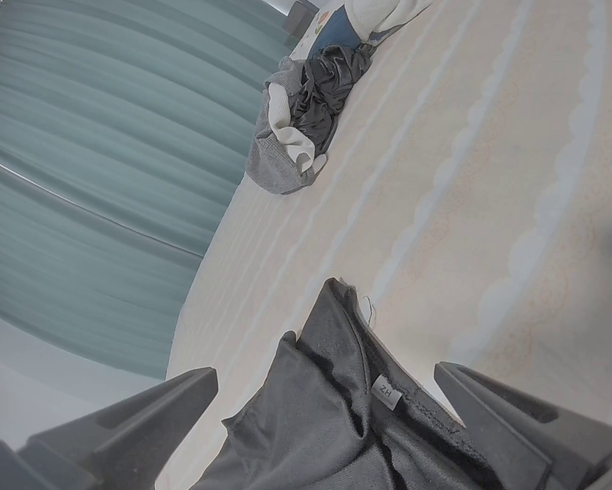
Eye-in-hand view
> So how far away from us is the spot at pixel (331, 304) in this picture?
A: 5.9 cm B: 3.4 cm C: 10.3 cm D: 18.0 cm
D
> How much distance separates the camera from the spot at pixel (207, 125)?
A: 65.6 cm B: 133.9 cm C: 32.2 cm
B
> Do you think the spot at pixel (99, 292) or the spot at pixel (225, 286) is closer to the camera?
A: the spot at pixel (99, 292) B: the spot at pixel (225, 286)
B
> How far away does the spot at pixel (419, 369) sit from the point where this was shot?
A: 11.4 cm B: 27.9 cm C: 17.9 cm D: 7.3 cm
A
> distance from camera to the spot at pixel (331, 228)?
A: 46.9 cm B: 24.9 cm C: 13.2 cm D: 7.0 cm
B
